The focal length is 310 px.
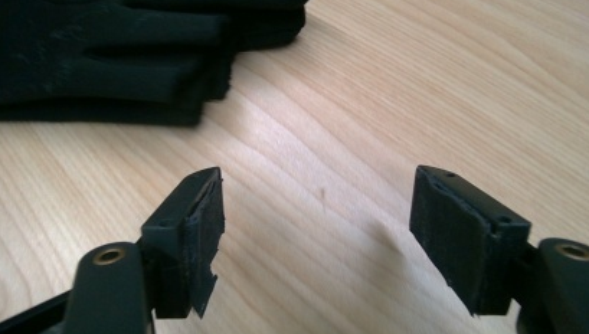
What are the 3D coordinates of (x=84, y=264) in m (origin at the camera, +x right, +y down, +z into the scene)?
(-0.041, 0.019, 0.059)

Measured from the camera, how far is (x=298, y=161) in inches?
5.10

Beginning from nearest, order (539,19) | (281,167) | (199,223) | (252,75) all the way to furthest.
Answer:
(199,223)
(281,167)
(252,75)
(539,19)

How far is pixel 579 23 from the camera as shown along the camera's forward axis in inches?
6.83

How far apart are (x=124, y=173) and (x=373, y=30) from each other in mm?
140

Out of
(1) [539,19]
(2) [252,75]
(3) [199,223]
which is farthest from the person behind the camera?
(1) [539,19]

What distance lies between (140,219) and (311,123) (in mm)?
80

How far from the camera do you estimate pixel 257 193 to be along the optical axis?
0.403 ft

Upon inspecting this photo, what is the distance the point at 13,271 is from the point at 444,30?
0.218m

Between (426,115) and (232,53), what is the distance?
0.096 m

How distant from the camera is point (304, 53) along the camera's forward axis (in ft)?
0.516

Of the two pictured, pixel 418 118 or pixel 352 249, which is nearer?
pixel 352 249

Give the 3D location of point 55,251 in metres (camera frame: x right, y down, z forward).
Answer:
(-0.086, 0.030, 0.111)

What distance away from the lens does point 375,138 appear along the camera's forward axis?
0.445ft

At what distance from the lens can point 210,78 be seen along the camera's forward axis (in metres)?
0.141

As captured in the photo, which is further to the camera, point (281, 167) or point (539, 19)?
point (539, 19)

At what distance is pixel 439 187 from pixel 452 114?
7.5 centimetres

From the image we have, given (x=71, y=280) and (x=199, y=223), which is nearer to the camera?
(x=199, y=223)

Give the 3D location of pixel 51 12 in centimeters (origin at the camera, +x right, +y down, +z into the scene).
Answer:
(-9.5, -6.0, 11.9)

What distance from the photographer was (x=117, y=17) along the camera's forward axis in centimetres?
12.1

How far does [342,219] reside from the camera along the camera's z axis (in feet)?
0.390

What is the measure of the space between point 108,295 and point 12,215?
99mm

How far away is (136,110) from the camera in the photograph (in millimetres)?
134
